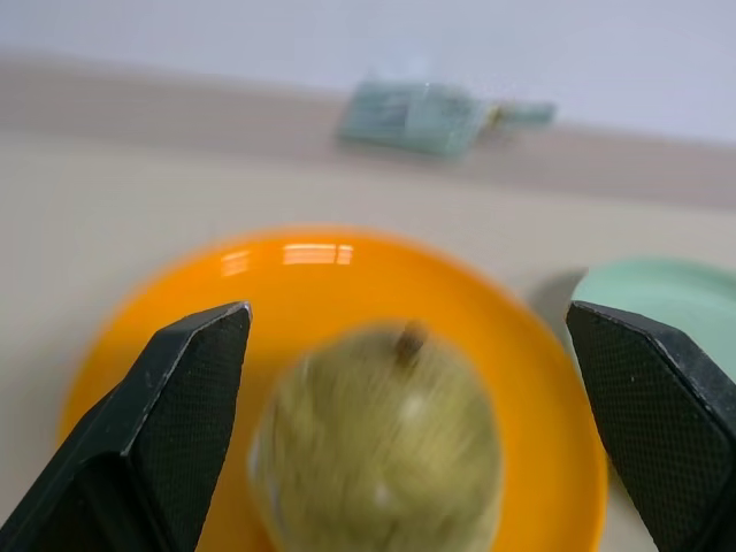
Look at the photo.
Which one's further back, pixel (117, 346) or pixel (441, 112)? It would be pixel (441, 112).
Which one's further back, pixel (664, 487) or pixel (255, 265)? It would be pixel (255, 265).
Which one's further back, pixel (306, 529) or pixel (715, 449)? It would be pixel (306, 529).
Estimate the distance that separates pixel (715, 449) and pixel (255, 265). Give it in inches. Around 7.6 inches, point to point.
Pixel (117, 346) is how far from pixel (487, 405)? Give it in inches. roughly 5.3 inches
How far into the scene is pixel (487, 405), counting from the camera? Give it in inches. The depth is 4.7 inches.
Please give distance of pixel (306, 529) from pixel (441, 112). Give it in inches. Looks like 15.9 inches.
